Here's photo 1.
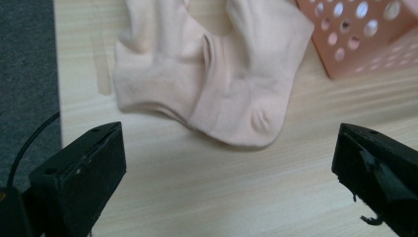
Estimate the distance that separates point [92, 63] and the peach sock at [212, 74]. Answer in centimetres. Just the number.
9.7
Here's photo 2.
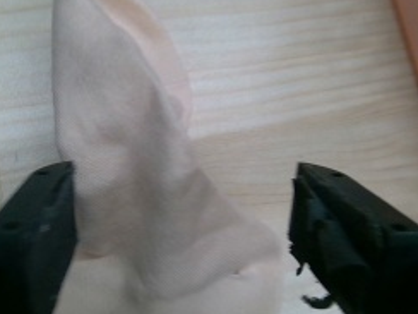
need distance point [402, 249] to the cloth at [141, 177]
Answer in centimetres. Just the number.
6.5
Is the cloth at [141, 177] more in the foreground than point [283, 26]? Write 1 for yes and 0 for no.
1
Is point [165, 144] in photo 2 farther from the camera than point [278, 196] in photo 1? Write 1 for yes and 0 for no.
0
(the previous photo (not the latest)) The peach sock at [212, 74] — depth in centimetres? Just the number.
15.7
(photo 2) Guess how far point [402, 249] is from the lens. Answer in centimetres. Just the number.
7.2
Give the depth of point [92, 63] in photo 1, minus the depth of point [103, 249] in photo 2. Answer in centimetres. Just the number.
5.5
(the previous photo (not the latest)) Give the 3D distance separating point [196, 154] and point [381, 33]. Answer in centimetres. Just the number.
14.8
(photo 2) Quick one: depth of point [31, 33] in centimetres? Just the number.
14.3
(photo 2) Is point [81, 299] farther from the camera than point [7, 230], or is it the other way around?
point [81, 299]
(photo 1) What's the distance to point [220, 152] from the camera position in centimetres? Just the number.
16.3
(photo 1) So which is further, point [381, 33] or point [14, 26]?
point [14, 26]
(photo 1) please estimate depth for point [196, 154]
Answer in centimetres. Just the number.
16.1
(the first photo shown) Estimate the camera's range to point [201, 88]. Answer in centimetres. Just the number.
15.8
